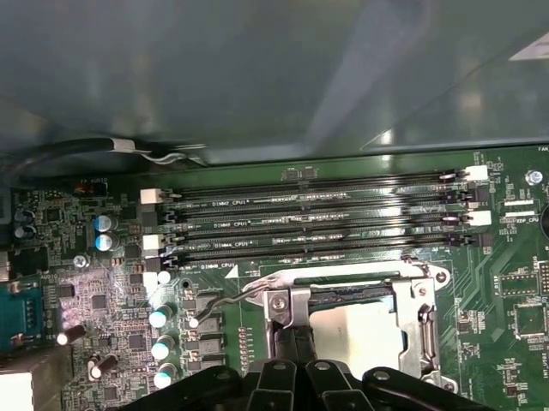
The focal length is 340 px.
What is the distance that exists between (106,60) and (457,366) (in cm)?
19.7

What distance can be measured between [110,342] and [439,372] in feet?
0.534

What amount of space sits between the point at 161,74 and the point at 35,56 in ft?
0.075

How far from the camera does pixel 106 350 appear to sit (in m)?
0.167

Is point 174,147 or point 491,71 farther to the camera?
point 174,147

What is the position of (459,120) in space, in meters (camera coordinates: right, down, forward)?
(0.065, -0.032, 0.118)

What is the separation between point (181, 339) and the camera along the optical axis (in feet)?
0.549

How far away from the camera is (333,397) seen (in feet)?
0.274

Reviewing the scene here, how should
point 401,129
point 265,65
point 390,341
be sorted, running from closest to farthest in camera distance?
point 265,65, point 401,129, point 390,341

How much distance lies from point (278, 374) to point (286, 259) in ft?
0.242

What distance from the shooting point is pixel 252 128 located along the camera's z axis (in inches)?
4.78

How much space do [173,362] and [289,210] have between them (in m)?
0.095

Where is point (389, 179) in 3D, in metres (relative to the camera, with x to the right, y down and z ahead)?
(0.058, -0.015, 0.168)

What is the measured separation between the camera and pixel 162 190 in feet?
0.505

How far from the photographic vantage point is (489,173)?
6.78 inches

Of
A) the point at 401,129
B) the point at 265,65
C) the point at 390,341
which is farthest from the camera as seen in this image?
the point at 390,341

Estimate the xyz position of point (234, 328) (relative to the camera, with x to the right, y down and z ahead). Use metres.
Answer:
(-0.019, 0.059, 0.168)

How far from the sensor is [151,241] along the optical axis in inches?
5.89

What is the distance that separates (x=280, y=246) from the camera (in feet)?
0.552

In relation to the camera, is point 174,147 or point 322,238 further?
point 322,238

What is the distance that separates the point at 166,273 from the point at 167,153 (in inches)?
2.21

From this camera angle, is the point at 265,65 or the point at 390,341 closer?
the point at 265,65

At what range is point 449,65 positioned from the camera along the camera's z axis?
0.235ft
